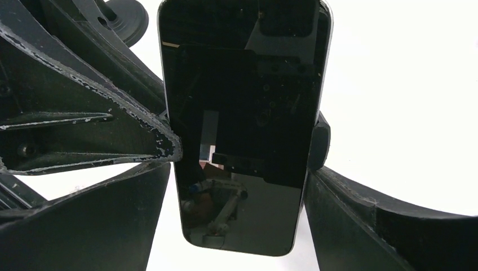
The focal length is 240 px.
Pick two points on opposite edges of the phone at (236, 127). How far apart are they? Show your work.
Physical span: about 6.4 cm
Opposite edges: (171, 127), (313, 127)
Span in the image = 313 - 171 = 142 px
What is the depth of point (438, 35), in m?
0.347
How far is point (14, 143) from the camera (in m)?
0.109
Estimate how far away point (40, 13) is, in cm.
11.6
